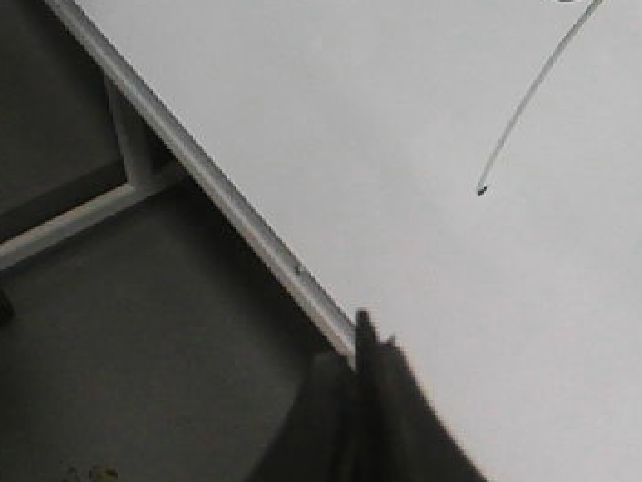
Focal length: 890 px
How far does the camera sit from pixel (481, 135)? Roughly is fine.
40 cm.
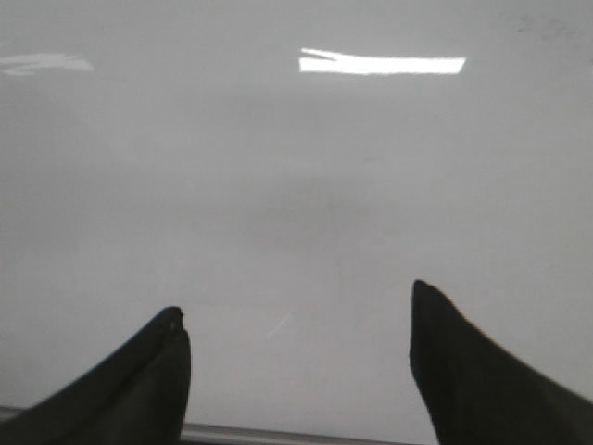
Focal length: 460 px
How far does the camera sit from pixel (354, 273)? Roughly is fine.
35 cm.
